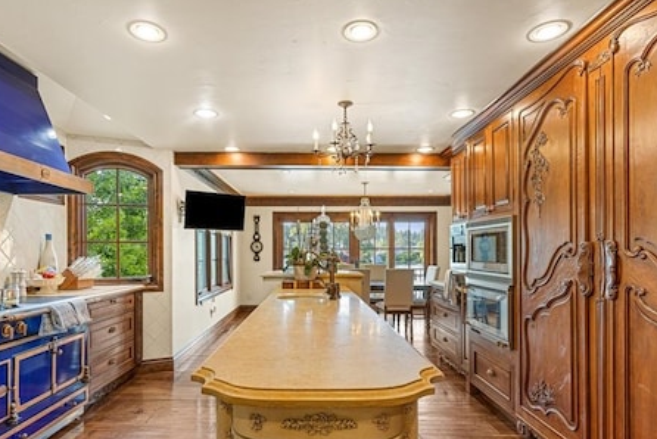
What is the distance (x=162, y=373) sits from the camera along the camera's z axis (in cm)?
405

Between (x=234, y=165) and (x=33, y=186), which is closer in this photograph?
(x=33, y=186)

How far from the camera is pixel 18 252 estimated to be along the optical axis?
3206mm

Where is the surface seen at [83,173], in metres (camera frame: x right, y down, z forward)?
(-2.61, -0.48, 4.14)

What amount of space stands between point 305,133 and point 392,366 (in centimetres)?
294

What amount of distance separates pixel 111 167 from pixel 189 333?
2197mm

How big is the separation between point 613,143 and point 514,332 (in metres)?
1.42

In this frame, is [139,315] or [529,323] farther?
[139,315]

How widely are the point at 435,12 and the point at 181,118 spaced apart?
225 cm

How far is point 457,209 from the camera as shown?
4.01m

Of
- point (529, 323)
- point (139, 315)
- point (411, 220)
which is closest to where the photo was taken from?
point (529, 323)

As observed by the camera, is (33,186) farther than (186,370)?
No

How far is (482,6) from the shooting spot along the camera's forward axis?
6.32 feet

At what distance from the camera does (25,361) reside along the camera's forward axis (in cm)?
233

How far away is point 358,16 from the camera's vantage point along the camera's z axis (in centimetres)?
196

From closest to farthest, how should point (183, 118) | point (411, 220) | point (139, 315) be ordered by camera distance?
point (183, 118)
point (139, 315)
point (411, 220)

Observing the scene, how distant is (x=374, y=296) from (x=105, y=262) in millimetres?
4604

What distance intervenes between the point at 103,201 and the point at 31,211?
836mm

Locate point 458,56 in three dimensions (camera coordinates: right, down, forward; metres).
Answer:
(0.75, -0.93, 2.42)

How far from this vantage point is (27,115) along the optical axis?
2.72 m

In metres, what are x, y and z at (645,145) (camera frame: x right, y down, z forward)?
(1.35, -0.31, 1.79)

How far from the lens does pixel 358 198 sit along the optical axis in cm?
883

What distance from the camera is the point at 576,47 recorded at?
2267 millimetres
